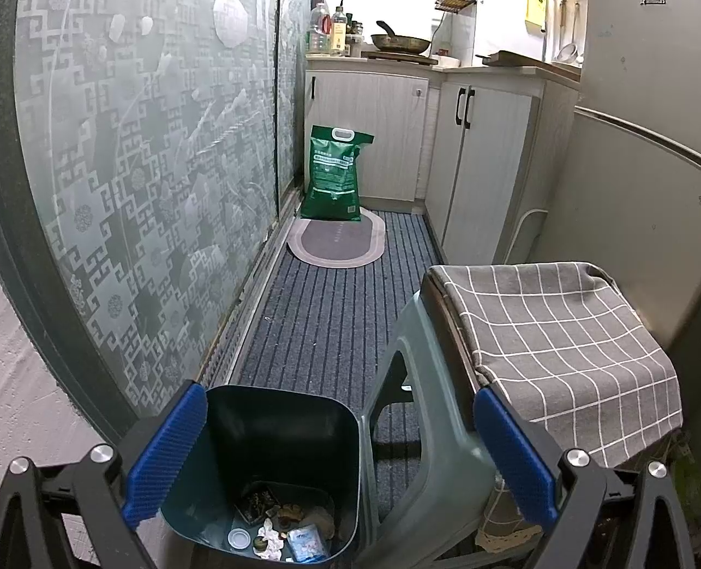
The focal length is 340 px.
[INFO] the bin at (264, 474) z distance from camera: 20.9 inches
[INFO] the white cap at (238, 538) z distance from camera: 17.3 inches
[INFO] the stool at (428, 480) z distance from camera: 10.1 inches
[INFO] the dark packet at (257, 503) z distance from camera: 19.5 inches
[INFO] the cabinet at (395, 143) z distance from camera: 56.0 inches
[INFO] point (420, 304) z distance from camera: 14.2 inches
